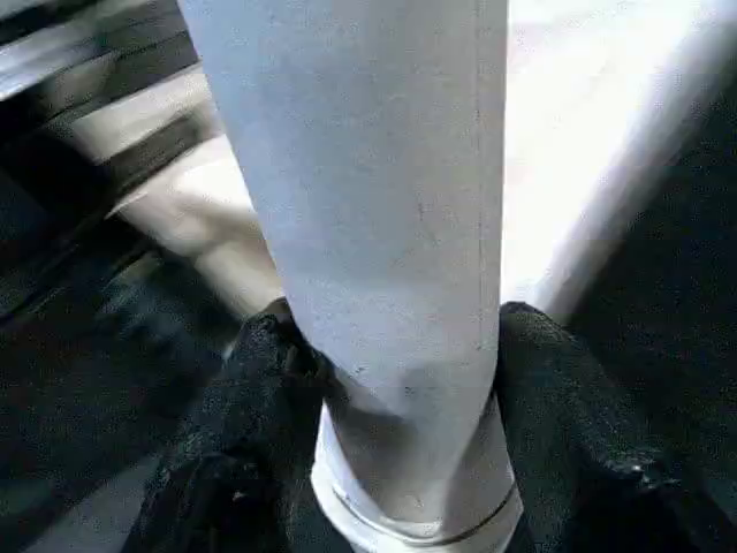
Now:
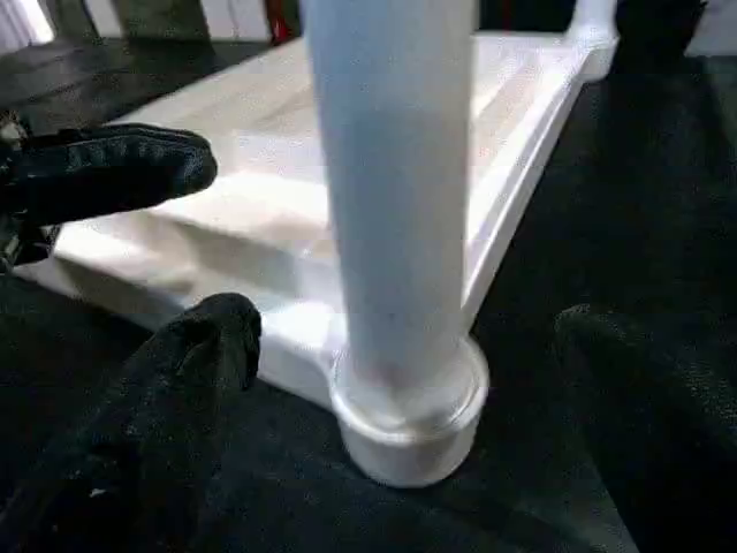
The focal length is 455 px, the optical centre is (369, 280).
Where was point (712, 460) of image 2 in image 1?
on the gripper
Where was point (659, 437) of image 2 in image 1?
on the gripper
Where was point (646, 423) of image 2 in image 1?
on the gripper
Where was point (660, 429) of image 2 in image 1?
on the gripper
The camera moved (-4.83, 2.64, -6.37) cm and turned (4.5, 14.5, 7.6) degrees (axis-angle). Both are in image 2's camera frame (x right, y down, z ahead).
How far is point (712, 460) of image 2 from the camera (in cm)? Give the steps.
In image 1: it moves with the camera, so can't triangulate
Depth ≈ 6.4 cm
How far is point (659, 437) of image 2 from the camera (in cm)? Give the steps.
In image 1: it moves with the camera, so can't triangulate
Depth ≈ 7.2 cm
